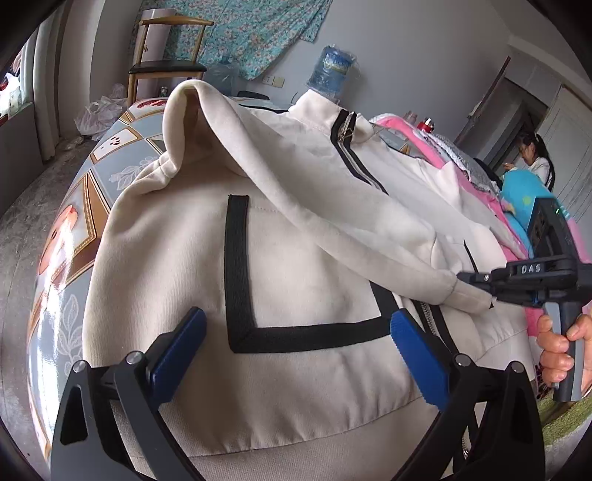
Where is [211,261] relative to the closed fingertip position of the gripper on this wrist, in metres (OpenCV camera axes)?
(-0.052, -0.027, 0.002)

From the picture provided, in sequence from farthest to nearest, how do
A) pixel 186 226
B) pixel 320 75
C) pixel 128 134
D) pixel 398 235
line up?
pixel 320 75
pixel 128 134
pixel 398 235
pixel 186 226

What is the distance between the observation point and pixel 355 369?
11.8 centimetres

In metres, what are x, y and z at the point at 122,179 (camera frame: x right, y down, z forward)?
(-0.162, -0.065, 0.159)

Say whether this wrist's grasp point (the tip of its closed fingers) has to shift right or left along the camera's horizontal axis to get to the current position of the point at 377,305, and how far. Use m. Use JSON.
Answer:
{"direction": "right", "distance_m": 0.059}

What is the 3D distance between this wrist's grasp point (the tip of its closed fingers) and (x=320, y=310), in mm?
16

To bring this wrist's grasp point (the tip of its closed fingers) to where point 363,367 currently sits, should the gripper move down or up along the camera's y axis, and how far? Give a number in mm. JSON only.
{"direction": "down", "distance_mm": 36}

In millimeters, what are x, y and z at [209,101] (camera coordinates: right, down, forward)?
(-57, -98, 119)

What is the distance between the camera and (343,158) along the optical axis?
31.4 centimetres

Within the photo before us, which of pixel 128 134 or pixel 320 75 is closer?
pixel 128 134

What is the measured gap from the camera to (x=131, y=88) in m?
0.670

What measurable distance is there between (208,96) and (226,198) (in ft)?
0.265

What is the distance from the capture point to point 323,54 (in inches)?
49.14

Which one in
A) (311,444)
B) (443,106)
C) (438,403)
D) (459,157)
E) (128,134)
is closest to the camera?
(438,403)

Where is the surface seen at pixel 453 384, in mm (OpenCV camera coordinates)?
(55, 47, 54)

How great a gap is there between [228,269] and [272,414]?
0.286ft

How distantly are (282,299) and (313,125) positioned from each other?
1.146 ft

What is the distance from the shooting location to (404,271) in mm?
148

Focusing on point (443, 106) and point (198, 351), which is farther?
point (443, 106)

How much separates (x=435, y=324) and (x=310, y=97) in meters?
0.406

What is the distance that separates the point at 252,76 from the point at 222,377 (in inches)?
74.27

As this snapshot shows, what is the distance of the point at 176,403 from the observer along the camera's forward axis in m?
0.077

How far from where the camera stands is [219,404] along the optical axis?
0.283 ft

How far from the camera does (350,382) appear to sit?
0.111 metres

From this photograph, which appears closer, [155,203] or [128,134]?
[155,203]

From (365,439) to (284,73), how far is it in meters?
2.038

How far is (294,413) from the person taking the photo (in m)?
0.094
